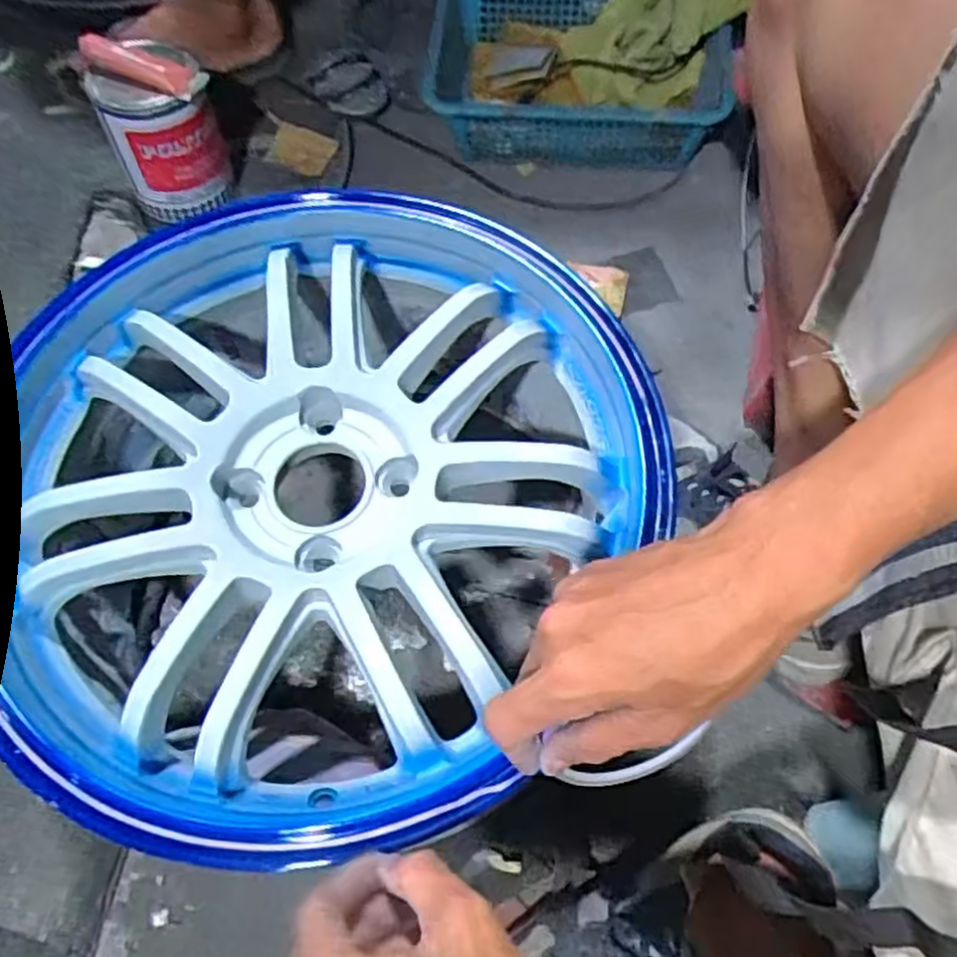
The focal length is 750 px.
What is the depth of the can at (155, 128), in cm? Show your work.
Edge pixels: (89, 34), (179, 222)
True size: about 20.2 cm
Apparent size = sqrt((179 - 89)^2 + (222 - 34)^2) = 208 px
Depth = focal length * true size / apparent size = 750 * 20.2 / 208 = 72.8 cm
